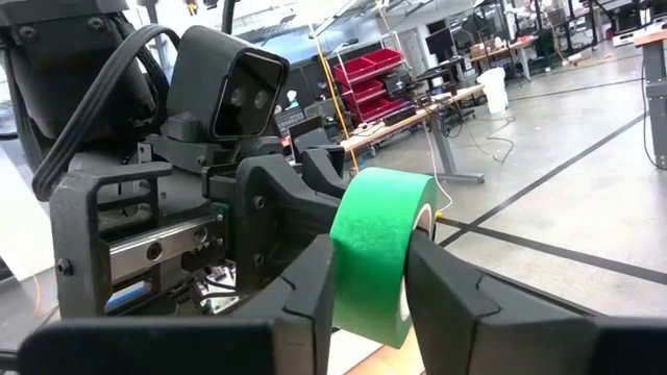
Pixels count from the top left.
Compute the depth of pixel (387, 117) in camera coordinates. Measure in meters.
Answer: 2.901 m
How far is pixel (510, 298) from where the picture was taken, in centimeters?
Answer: 6.4 cm
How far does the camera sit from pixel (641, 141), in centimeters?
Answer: 256.7 cm
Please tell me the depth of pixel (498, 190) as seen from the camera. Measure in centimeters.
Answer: 267.5 cm
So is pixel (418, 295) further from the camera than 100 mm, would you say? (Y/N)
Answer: N
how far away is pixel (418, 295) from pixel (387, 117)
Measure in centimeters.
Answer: 291.9 cm
